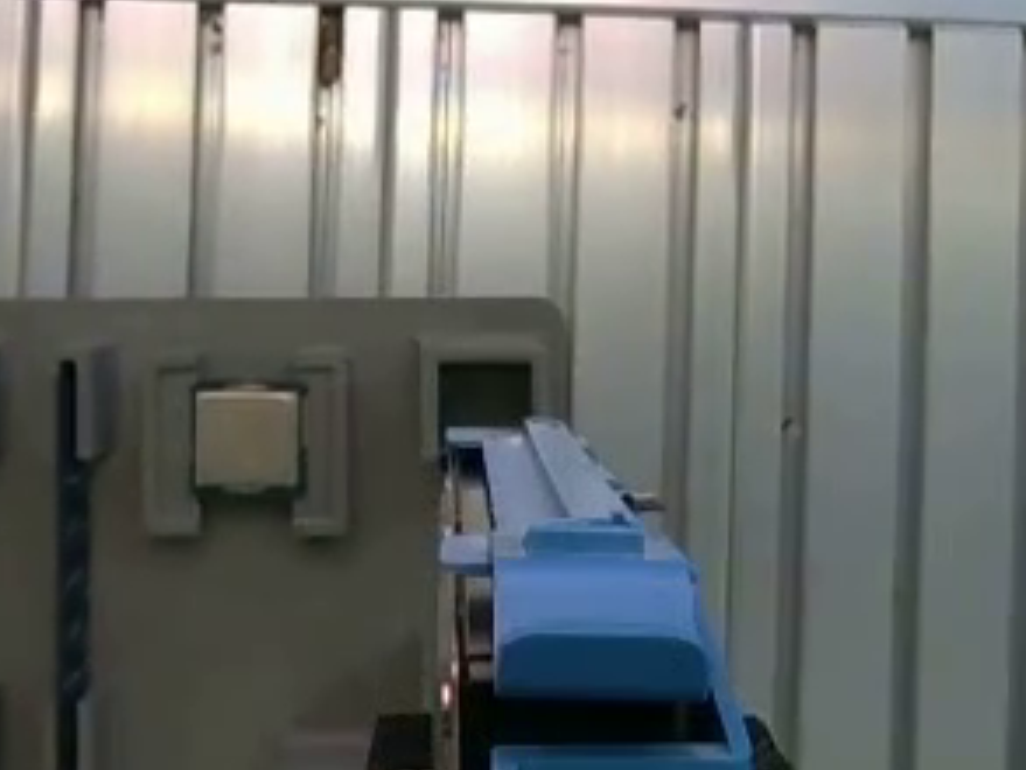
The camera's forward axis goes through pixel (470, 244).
What is the position of the disk in inches, measured from the camera along the axes x right, y down, z forward? [0.3, 1.1, 5.1]
Using a camera-centered coordinate system with x right, y down, z forward, where is the small square chip, in inches? [-2.9, 2.4, 17.3]
